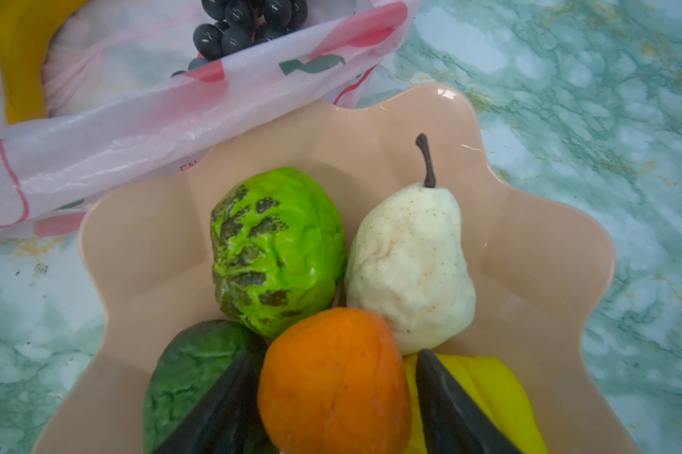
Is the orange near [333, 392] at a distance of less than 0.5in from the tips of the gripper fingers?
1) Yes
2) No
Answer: 2
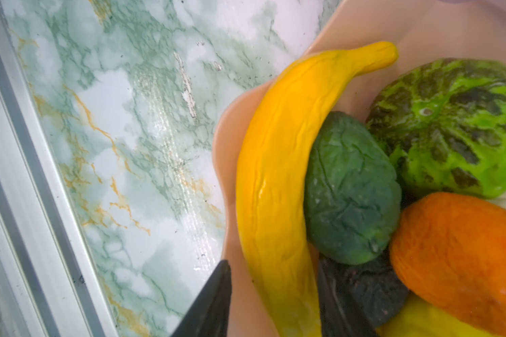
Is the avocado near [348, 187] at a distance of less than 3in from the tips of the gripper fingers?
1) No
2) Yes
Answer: 2
